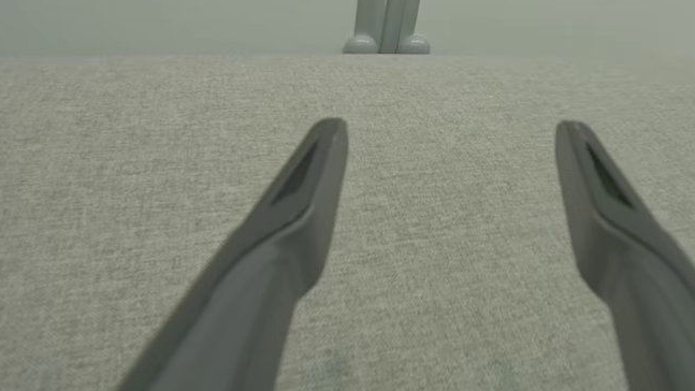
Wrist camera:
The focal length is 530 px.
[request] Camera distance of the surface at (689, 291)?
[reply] About 64 millimetres
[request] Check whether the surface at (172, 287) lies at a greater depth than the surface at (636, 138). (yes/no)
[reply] No
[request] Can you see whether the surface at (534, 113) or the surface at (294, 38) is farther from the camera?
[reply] The surface at (294, 38)
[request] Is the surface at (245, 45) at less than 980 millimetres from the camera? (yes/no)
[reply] Yes
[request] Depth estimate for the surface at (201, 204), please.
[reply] About 191 millimetres
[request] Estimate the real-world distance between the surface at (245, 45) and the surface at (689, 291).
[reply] About 577 millimetres
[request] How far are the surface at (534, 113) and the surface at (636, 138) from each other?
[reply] About 53 millimetres
